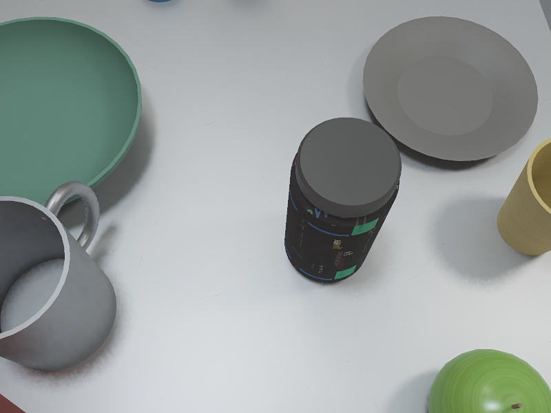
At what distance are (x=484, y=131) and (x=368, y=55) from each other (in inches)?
4.84

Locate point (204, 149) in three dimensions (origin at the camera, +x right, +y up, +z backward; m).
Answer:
(-0.062, 0.050, -0.495)

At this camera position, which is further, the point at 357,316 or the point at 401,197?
the point at 401,197

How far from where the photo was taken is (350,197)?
0.320 metres

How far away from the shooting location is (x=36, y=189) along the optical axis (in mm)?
470

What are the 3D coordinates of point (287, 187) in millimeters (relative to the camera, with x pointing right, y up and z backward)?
(10, 16, -481)

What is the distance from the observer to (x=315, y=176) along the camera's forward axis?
325mm

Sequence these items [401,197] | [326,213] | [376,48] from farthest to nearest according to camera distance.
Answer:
[376,48] > [401,197] > [326,213]

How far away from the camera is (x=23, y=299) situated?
43.4 cm

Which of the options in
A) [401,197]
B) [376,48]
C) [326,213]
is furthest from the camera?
[376,48]

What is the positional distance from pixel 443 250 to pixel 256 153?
0.580ft

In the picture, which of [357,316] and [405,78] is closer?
[357,316]

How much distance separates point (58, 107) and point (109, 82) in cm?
5.2

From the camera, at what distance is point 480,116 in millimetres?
509

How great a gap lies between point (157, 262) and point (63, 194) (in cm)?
10.8

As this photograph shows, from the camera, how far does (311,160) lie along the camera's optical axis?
1.080 feet

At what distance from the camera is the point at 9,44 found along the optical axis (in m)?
0.499

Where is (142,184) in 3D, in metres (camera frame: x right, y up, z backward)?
(-0.113, 0.019, -0.480)

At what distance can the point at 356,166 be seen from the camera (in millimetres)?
328

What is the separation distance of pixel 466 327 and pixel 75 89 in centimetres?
39.0

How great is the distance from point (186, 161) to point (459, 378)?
276 millimetres

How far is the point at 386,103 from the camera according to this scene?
50.3 centimetres

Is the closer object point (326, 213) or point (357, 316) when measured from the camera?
point (326, 213)
